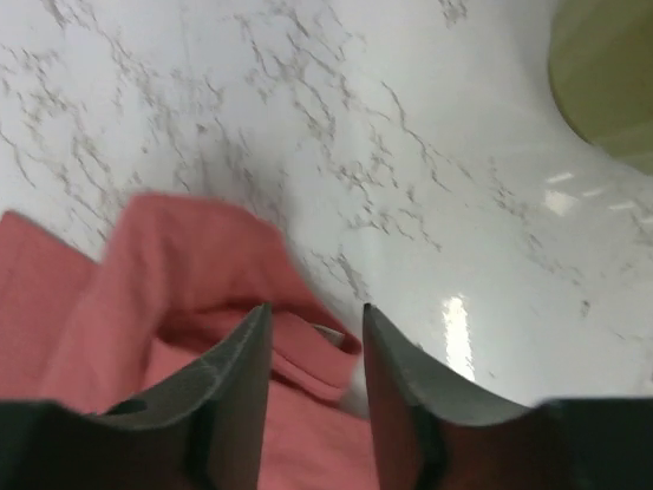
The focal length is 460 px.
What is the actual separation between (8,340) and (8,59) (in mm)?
176

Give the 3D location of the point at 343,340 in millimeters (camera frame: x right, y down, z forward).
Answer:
(9, 55, 265)

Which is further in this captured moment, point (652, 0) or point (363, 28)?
point (363, 28)

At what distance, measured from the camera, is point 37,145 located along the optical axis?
0.281 m

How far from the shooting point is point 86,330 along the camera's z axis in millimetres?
280

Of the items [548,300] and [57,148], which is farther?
[57,148]

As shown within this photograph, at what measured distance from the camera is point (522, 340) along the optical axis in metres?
0.256

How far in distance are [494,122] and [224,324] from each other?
0.187 metres

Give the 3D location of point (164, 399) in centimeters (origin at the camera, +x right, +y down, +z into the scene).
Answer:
(-2.7, 2.6, 7.7)

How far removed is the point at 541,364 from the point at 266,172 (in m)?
0.189

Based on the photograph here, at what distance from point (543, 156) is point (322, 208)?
0.123 m

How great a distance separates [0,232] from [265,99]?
0.615 ft

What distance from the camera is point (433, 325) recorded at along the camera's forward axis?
0.855 ft

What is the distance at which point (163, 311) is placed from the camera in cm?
25.5

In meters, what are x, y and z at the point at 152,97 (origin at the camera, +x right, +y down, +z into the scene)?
(-0.102, -0.087, 0.271)

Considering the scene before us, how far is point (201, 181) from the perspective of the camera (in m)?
0.271

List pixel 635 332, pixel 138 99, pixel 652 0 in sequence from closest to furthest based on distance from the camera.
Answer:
1. pixel 652 0
2. pixel 635 332
3. pixel 138 99

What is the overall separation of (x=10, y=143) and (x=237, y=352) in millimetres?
267

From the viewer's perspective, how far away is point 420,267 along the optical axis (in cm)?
26.0

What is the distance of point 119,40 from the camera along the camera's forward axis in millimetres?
272

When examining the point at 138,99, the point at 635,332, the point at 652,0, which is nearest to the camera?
the point at 652,0

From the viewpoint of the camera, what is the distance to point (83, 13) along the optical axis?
27.3 cm
